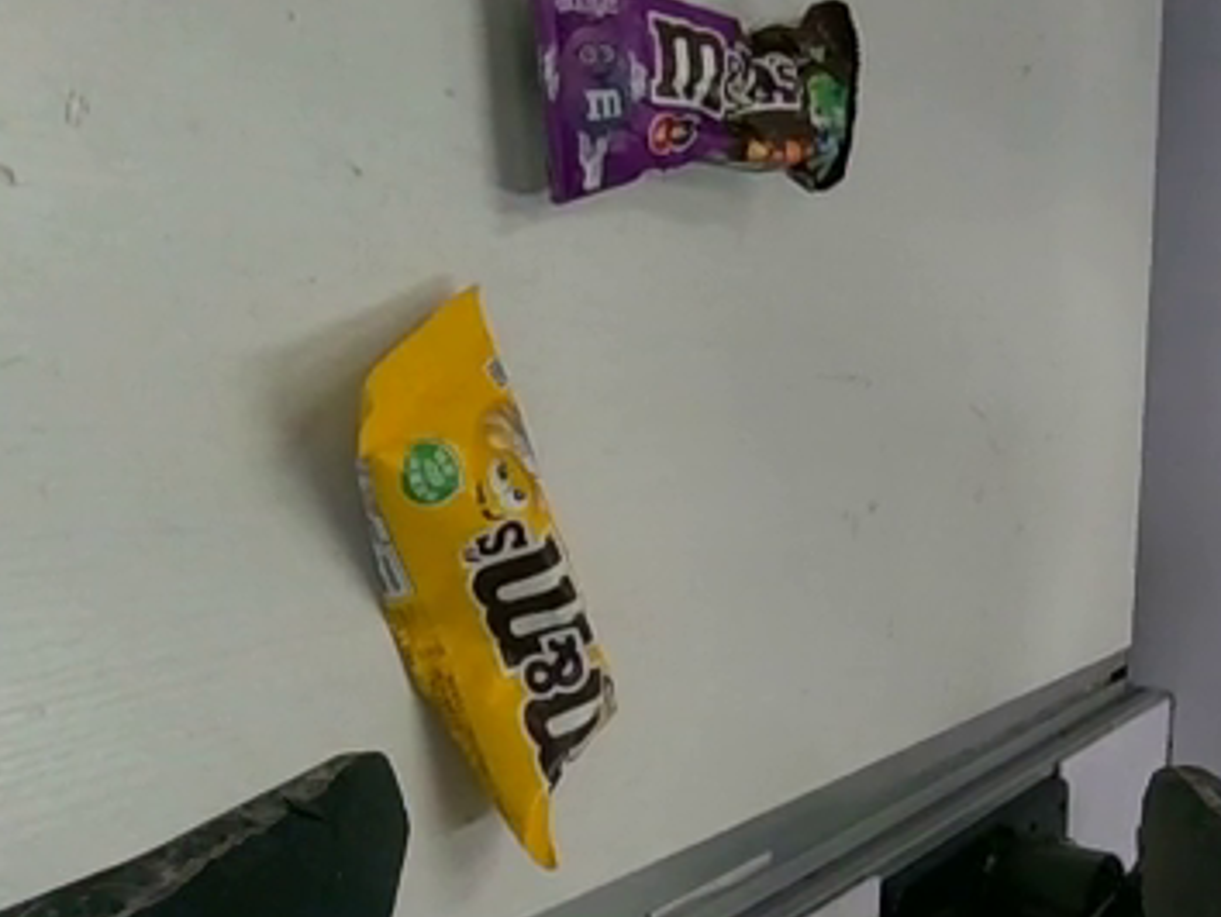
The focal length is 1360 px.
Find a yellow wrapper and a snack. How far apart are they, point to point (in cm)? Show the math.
Yellow wrapper: pixel (488, 622), depth ≈ 33.5 cm
Snack: pixel (657, 81), depth ≈ 35.8 cm
Difference in the image plane ≈ 14.9 cm
Depth difference = 35.8 − 33.5 = 2.3 cm
Total distance = √(difference in the image plane² + depth difference²) = √(14.9² + 2.3²) = 15.1 cm
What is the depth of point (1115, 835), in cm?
82.5
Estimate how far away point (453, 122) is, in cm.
33.4
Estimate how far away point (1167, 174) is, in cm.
83.1
